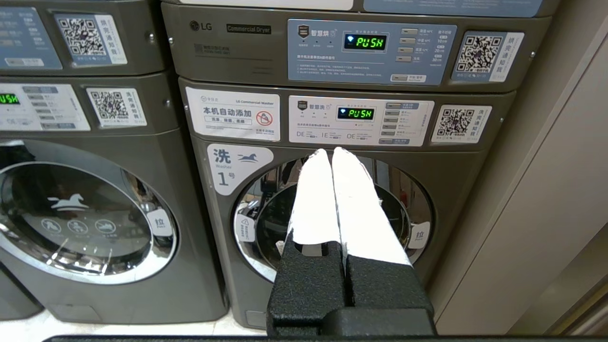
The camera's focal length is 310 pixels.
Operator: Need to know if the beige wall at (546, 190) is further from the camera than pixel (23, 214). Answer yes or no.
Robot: no
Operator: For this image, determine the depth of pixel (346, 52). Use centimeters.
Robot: 53.0 centimeters
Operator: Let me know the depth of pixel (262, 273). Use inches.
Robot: 36.8 inches
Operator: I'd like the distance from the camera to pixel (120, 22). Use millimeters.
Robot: 540 millimeters
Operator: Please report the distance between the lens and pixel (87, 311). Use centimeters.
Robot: 111.3 centimeters
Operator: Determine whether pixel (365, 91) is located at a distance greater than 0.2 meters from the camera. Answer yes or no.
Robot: yes
